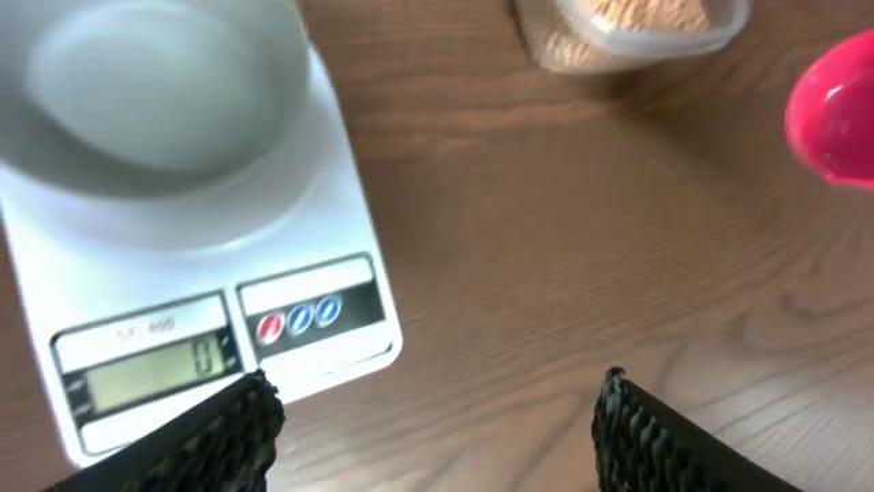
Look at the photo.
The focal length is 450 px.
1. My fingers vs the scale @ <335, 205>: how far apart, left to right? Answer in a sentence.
Measured left/right from the fingertips, the scale @ <335, 205> sits 5.4 cm left.
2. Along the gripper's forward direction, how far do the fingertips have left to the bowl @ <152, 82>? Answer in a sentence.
In the pointing direction, the distance still to close between the jaws and the bowl @ <152, 82> is 13.5 cm.
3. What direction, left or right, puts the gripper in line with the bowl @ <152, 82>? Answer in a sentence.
To line up with the bowl @ <152, 82>, the gripper must shift left.
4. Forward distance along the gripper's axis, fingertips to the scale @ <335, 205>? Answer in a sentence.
Along where the gripper points, the separation between its tips and the scale @ <335, 205> is 14.6 cm.
